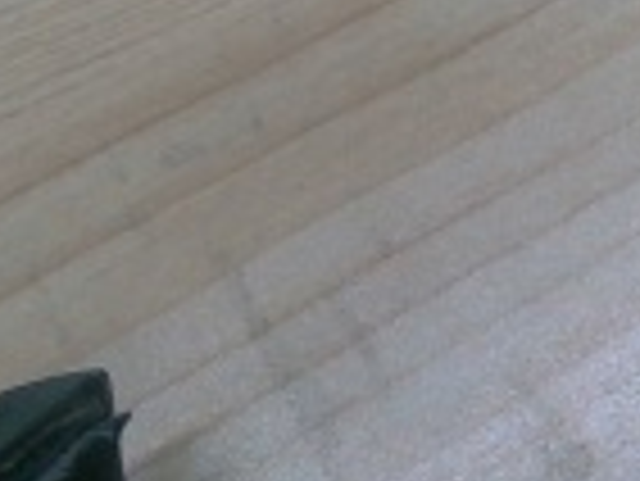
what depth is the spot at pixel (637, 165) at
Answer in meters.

0.111 meters

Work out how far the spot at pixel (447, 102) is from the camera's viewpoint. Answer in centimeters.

11.9 centimeters

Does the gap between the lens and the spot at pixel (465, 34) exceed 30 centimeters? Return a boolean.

false

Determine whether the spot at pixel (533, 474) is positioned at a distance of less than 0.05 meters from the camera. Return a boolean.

false

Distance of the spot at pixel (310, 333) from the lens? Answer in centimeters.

10.8 centimeters

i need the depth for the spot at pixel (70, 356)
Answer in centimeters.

11.2 centimeters

